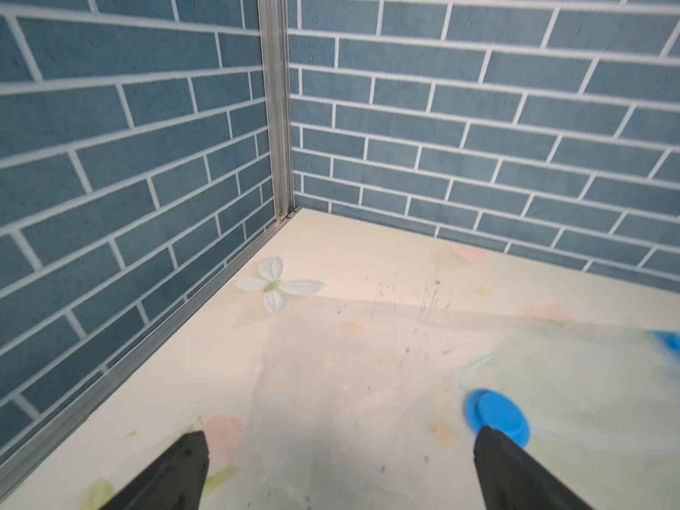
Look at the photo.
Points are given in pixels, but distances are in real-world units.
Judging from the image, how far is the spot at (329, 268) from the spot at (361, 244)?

About 8.1 cm.

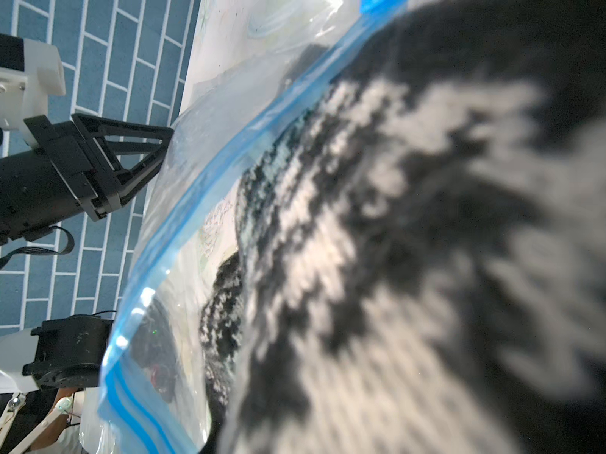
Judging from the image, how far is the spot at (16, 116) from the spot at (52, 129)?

About 3.2 cm.

